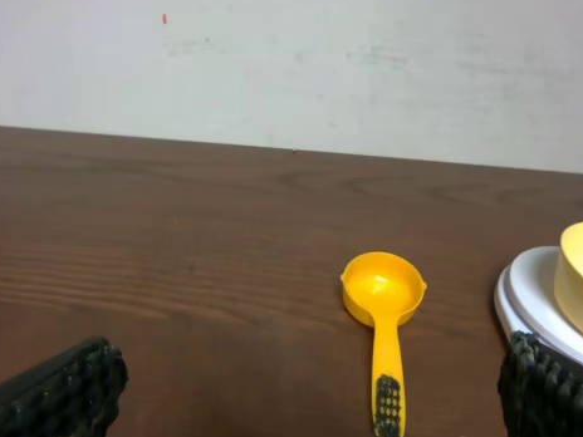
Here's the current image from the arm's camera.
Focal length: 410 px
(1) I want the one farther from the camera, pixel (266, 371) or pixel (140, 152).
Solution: pixel (140, 152)
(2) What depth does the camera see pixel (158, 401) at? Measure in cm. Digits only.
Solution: 26.2
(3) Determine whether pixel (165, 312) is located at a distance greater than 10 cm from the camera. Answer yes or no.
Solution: Yes
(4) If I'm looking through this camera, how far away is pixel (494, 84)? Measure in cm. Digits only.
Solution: 54.8
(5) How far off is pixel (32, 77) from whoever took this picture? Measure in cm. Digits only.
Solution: 58.5
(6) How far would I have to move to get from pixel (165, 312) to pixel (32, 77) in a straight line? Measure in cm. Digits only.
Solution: 45.5
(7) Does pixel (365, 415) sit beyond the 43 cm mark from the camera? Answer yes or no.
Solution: No
